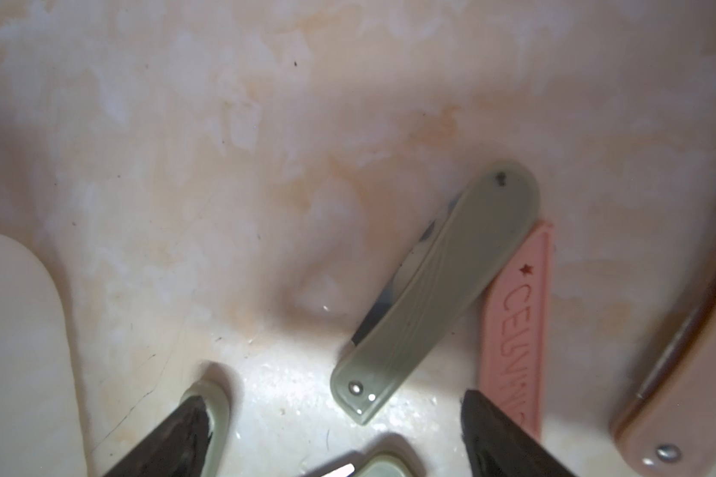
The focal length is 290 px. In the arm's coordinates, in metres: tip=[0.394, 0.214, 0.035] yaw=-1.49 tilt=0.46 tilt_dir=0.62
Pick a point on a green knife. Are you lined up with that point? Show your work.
Green knife: pixel (437, 284)
Spot straight below the gripper: (343, 385)
Error right in the image ~ 0.033 m
Error up in the image ~ 0.040 m
Image right, in the arm's axes = (cos(yaw), sin(yaw)) = (cos(-1.49), sin(-1.49)) = (0.081, -0.997)
Image up, in the arm's axes = (-sin(yaw), cos(yaw)) = (0.997, 0.081)
Move = error right * image right + error up * image up = 0.033 * (0.081, -0.997) + 0.040 * (0.997, 0.081) = (0.043, -0.030) m
New position = tip + move = (0.394, 0.214) + (0.043, -0.030) = (0.437, 0.184) m
Length of the move = sqrt(0.043**2 + (-0.030)**2) = 0.052 m
Lined up (within 0.02 m)? 0.052 >= 0.02, so no
